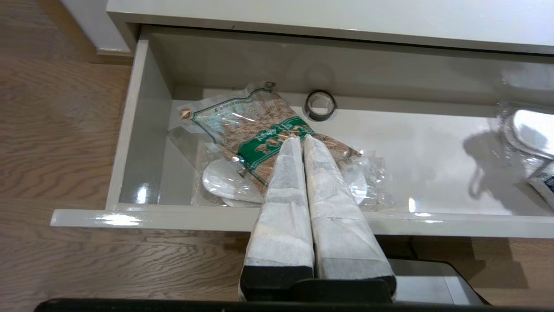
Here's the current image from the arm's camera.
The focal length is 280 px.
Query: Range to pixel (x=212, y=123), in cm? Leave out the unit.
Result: 51.5
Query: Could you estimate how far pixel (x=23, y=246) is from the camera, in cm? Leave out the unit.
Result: 85.1
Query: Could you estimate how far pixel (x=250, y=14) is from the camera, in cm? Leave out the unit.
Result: 40.9
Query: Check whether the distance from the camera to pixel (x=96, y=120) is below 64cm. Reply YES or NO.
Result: NO
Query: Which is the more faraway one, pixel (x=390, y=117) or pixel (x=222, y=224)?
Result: pixel (x=390, y=117)
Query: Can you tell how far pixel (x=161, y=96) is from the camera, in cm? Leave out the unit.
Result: 51.6
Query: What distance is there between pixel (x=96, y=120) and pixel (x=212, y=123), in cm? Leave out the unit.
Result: 71.2
